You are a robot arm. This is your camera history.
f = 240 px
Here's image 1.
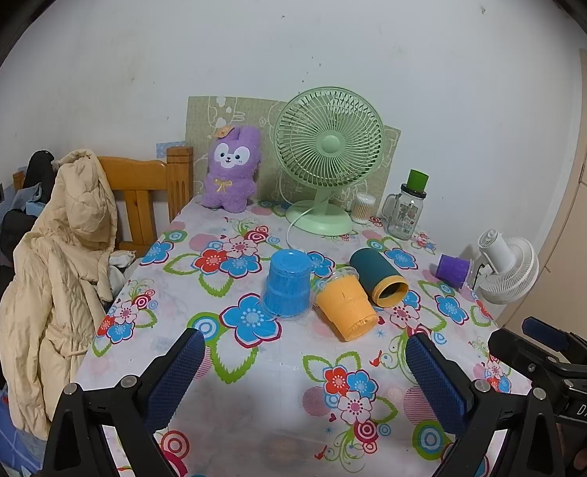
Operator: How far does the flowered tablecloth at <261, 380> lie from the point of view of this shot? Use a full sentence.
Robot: The flowered tablecloth at <261, 380> has a depth from the camera of 0.236m.
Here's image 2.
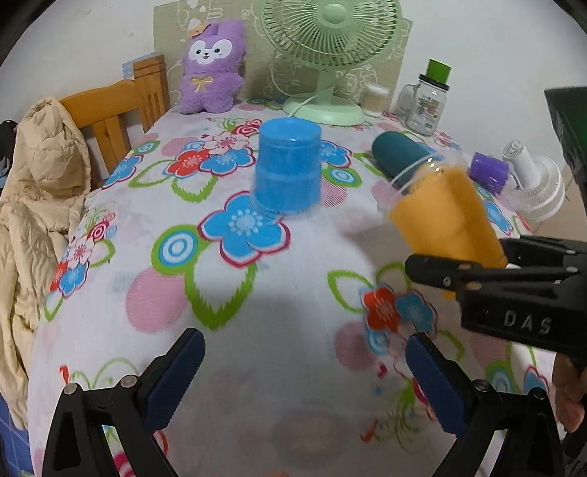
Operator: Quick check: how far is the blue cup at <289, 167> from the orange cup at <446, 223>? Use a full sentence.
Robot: Measured point to point, the blue cup at <289, 167> and the orange cup at <446, 223> are 0.126m apart.
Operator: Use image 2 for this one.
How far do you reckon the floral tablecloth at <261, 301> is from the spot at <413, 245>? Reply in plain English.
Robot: Straight-line distance, the floral tablecloth at <261, 301> to the spot at <413, 245>: 0.114m.
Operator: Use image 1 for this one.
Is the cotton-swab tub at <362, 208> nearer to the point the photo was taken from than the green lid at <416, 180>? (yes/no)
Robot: No.
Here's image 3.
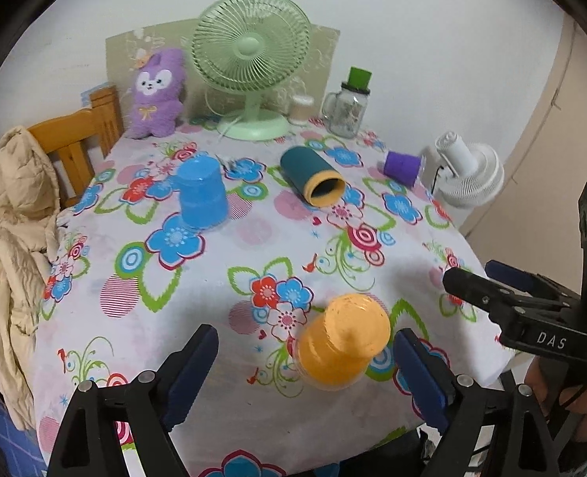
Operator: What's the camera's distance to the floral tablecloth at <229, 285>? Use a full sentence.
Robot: The picture puts the floral tablecloth at <229, 285> at a depth of 0.258m.
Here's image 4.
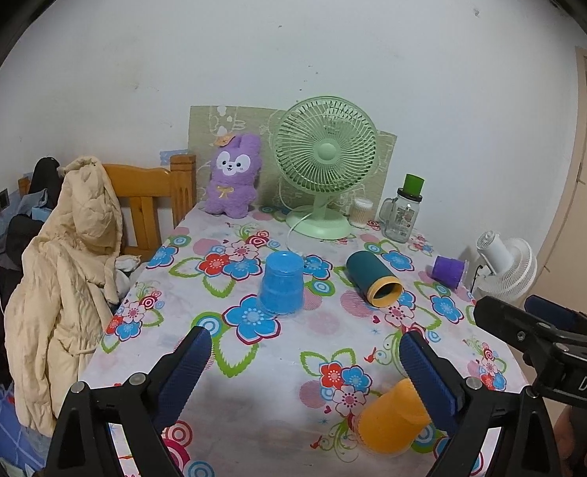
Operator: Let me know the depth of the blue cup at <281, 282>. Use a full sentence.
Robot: The blue cup at <281, 282> lies at roughly 0.319m from the camera.
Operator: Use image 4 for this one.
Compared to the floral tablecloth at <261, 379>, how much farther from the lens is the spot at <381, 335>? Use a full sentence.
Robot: Taking the floral tablecloth at <261, 379> as the reference, the spot at <381, 335> is farther away by 0.082m.
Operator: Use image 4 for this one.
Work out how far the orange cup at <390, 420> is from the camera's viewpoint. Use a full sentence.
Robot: In camera coordinates, the orange cup at <390, 420> has a depth of 0.154m.
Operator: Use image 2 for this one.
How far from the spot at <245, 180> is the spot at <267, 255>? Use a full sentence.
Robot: The distance separating the spot at <267, 255> and the spot at <245, 180> is roughly 0.114m.
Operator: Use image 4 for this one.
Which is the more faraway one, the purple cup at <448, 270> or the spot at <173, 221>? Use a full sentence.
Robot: Given the purple cup at <448, 270> and the spot at <173, 221>, the farther one from the lens is the spot at <173, 221>.
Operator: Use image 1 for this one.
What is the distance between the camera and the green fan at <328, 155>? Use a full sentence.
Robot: The distance between the lens and the green fan at <328, 155> is 0.436m.
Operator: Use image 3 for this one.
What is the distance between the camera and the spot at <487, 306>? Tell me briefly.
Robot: From the lens, the spot at <487, 306> is about 0.108m away.
